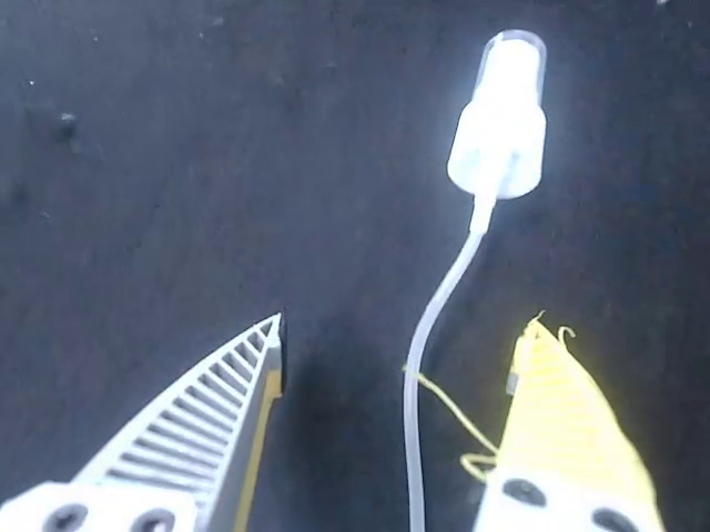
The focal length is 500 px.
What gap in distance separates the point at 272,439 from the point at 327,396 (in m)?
0.021

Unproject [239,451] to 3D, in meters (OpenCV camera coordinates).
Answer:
(-0.019, 0.035, 0.092)

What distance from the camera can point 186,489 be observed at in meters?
0.080

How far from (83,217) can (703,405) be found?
0.199m

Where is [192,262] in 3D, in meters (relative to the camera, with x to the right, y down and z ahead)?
(-0.050, 0.001, 0.170)

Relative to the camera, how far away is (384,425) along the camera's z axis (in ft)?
0.468

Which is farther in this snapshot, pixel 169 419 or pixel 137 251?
pixel 137 251

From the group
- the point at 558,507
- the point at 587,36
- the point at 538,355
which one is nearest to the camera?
the point at 558,507

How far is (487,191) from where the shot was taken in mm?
143

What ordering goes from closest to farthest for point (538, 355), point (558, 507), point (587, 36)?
1. point (558, 507)
2. point (538, 355)
3. point (587, 36)

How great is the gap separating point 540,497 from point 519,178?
0.092m

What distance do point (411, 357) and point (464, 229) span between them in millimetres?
41

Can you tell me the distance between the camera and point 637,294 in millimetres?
136

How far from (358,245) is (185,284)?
5.9cm

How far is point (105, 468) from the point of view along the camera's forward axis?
8.2 cm

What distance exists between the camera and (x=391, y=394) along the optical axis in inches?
5.69

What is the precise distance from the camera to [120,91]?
20.0cm

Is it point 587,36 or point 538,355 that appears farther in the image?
point 587,36

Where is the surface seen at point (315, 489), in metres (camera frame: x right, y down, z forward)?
(-0.007, 0.065, 0.142)

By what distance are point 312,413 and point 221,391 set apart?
53 mm

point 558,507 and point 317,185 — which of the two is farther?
point 317,185

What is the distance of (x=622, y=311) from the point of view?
13.6 centimetres

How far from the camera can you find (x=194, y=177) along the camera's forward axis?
0.179 metres
